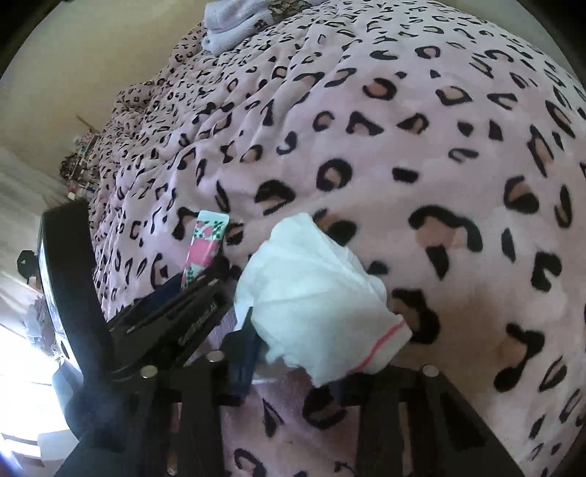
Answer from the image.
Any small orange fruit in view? No.
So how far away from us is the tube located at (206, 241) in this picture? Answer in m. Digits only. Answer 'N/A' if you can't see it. 0.180
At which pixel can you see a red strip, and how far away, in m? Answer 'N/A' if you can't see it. (378, 345), 0.073 m
